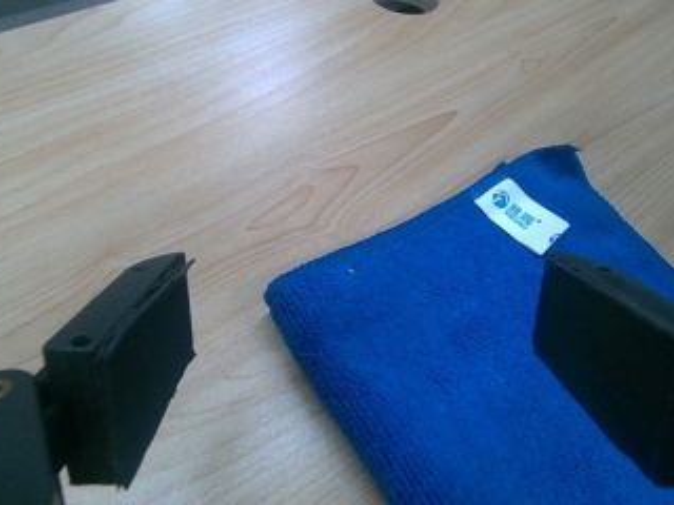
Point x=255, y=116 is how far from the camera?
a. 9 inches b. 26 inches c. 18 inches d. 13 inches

a

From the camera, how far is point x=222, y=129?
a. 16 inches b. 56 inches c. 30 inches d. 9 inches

d

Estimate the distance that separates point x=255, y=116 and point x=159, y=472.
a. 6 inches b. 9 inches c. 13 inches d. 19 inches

a

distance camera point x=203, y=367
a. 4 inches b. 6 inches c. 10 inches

b

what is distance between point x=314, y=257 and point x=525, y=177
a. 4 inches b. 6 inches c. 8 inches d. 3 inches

a

